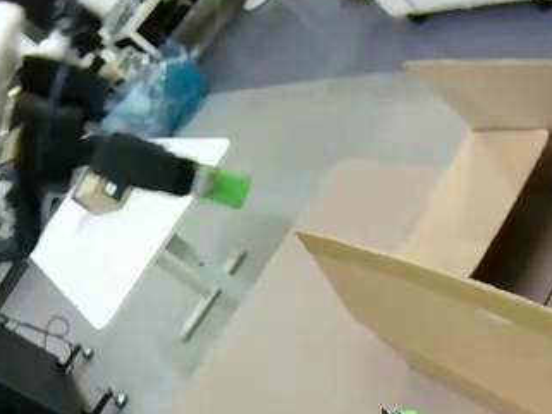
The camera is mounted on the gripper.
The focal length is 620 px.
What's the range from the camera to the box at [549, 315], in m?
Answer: 0.32
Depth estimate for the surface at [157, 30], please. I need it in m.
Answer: 5.02
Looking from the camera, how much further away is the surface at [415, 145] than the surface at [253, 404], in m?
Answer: 1.56
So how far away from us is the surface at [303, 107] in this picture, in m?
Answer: 3.21
